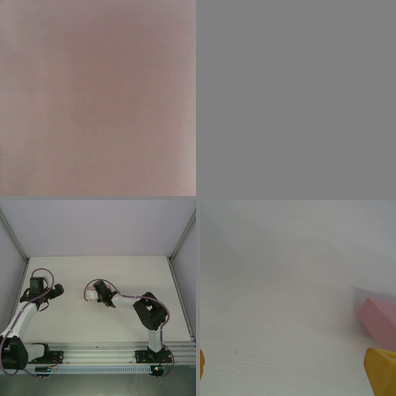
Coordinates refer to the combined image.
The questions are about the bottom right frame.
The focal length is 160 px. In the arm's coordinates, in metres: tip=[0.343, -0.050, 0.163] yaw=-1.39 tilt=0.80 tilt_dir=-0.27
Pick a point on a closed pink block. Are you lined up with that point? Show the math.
Closed pink block: pixel (387, 326)
Spot straight below the gripper: (238, 346)
Error right in the picture ≈ 0.191 m
Error up in the picture ≈ 0.027 m
Picture right, in the arm's axes = (cos(yaw), sin(yaw)) = (cos(-1.39), sin(-1.39)) = (0.180, -0.984)
Picture up, in the arm's axes = (-sin(yaw), cos(yaw)) = (0.984, 0.180)
Move = error right × picture right + error up × picture up = 0.191 × (0.180, -0.984) + 0.027 × (0.984, 0.180) = (0.061, -0.183) m
Goal = tip + move = (0.343, -0.050) + (0.061, -0.183) = (0.404, -0.233) m
Distance to move = √(0.061² + (-0.183)²) = 0.193 m
Lined up (within 0.02 m)? 0.193 ≥ 0.02, so no
